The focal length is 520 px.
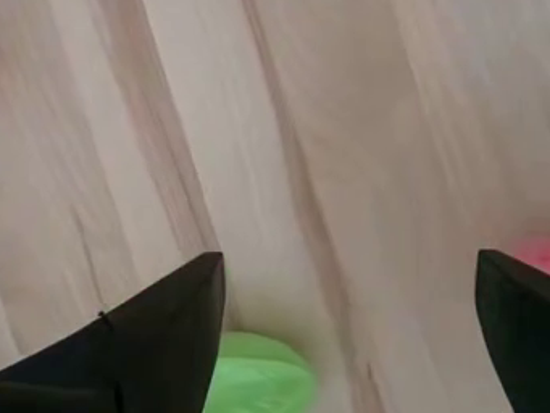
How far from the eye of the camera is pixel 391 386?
0.195 m

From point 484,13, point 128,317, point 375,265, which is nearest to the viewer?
point 128,317

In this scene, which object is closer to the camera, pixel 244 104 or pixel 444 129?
pixel 444 129

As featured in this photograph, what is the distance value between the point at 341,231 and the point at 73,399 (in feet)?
0.484

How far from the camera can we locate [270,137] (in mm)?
197

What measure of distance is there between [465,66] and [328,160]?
5.6cm

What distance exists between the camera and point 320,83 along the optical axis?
0.185 metres

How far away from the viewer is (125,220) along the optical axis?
0.768 ft

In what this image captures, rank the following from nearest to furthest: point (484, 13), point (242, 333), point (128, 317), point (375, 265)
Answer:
point (128, 317) < point (484, 13) < point (375, 265) < point (242, 333)

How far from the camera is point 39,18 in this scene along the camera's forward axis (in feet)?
0.769

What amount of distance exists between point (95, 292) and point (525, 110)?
0.198 meters

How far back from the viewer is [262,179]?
20.2cm

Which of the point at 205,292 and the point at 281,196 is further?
the point at 281,196

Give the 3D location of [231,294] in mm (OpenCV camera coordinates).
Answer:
(-18, 36, 218)

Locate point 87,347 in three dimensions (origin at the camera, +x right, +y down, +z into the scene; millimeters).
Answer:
(-23, 18, 67)

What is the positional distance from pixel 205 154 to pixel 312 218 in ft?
0.167

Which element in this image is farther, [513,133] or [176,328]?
[513,133]

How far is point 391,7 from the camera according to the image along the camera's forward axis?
17.0 cm

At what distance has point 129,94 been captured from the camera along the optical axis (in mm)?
221

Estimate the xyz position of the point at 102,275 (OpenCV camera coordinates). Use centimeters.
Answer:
(-7.9, 3.1, 24.5)

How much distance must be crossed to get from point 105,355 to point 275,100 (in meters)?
0.142

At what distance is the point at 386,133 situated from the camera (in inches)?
7.01
